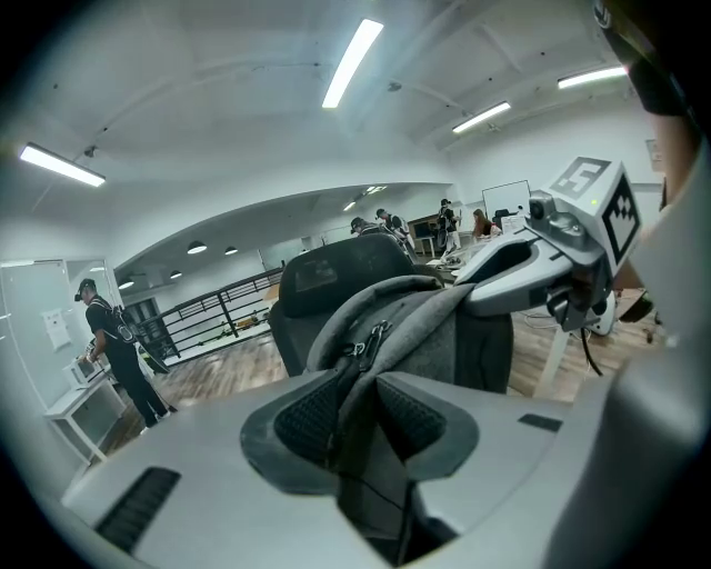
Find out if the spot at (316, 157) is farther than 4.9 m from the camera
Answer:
Nope.
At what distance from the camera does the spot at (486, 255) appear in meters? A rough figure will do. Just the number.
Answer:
0.14
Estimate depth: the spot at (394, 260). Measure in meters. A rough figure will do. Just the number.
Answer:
0.39
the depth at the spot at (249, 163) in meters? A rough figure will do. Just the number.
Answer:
2.18
